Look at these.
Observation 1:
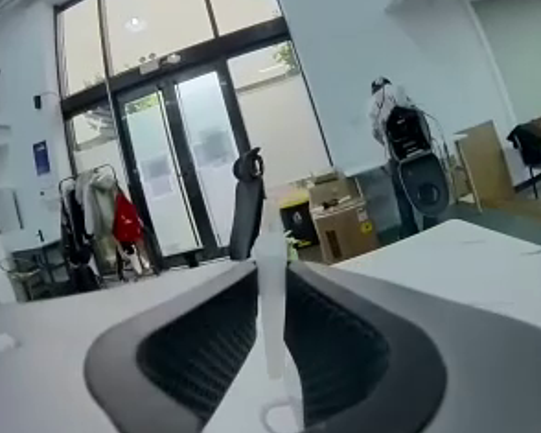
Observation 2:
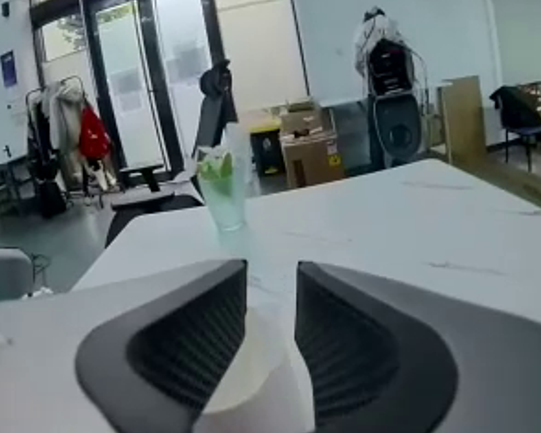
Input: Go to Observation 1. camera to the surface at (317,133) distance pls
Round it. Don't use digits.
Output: Three hundred eleven centimetres
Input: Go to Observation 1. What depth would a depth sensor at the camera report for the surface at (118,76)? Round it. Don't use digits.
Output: Three hundred twelve centimetres
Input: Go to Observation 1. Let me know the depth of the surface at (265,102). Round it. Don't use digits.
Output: Three hundred eleven centimetres
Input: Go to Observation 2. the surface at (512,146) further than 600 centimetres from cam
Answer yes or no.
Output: No
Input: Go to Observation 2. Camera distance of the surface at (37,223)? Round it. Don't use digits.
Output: Two hundred seventy-six centimetres
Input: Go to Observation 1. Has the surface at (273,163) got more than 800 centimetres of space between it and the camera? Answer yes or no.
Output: No
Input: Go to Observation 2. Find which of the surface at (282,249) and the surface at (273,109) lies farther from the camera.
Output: The surface at (273,109)
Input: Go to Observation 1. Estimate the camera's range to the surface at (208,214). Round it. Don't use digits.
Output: Three hundred fifty-one centimetres
